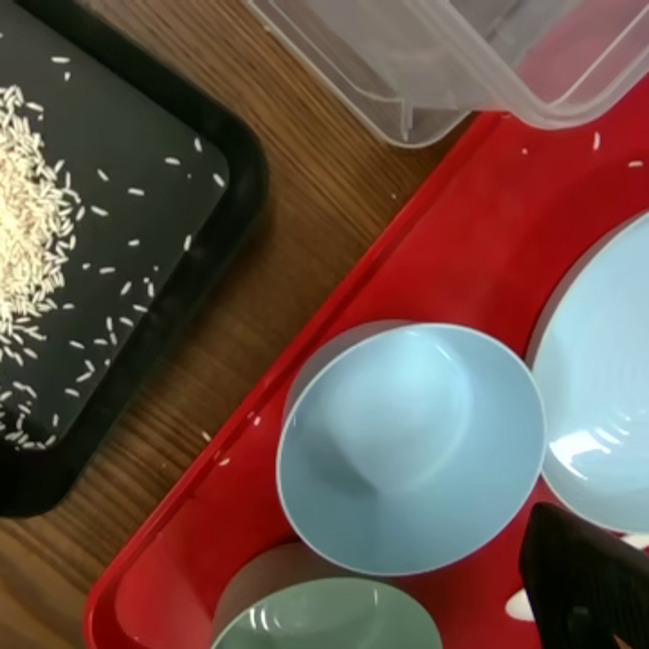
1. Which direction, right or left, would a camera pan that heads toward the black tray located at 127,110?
left
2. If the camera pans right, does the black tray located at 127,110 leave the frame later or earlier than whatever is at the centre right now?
earlier
